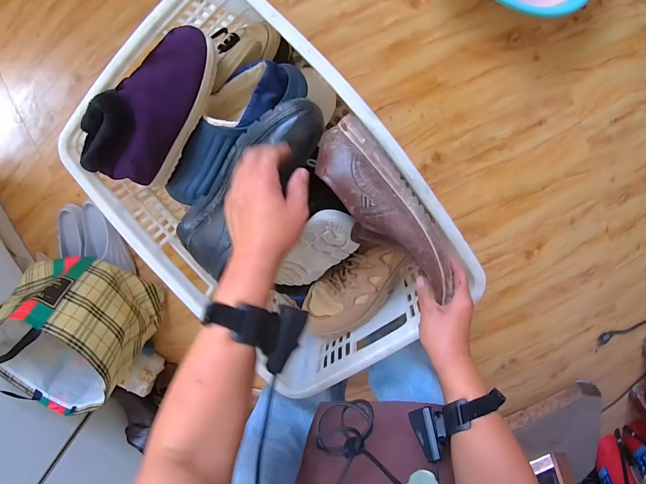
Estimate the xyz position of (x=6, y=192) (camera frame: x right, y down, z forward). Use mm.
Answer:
(-898, -144, 788)

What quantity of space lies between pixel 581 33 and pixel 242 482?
1031 millimetres

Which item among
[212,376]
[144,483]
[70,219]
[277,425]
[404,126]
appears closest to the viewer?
[144,483]

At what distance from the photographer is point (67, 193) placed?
0.77 meters

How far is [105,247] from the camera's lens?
31.18 inches

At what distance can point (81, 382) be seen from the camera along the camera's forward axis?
0.74 meters

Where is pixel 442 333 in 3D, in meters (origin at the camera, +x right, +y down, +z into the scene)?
(0.137, 0.103, 0.405)

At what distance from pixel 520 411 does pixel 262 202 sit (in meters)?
0.99

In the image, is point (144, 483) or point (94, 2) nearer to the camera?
point (144, 483)

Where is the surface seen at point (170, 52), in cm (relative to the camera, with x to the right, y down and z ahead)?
(-18.4, -23.7, 39.6)

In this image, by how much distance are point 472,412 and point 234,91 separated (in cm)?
50.4

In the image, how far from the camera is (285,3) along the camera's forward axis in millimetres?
620

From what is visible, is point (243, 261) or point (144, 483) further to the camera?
point (243, 261)

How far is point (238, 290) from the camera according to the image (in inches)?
13.01

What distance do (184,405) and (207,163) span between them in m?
0.33

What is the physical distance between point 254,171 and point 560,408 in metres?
0.99

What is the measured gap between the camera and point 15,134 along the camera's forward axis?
726 mm

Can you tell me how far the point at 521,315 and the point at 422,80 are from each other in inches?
23.27

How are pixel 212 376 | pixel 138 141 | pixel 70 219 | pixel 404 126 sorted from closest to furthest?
pixel 212 376 < pixel 138 141 < pixel 404 126 < pixel 70 219

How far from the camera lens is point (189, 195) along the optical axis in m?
0.52

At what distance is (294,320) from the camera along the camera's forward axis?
0.36 metres

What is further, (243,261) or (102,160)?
(102,160)

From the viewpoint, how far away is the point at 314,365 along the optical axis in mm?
600
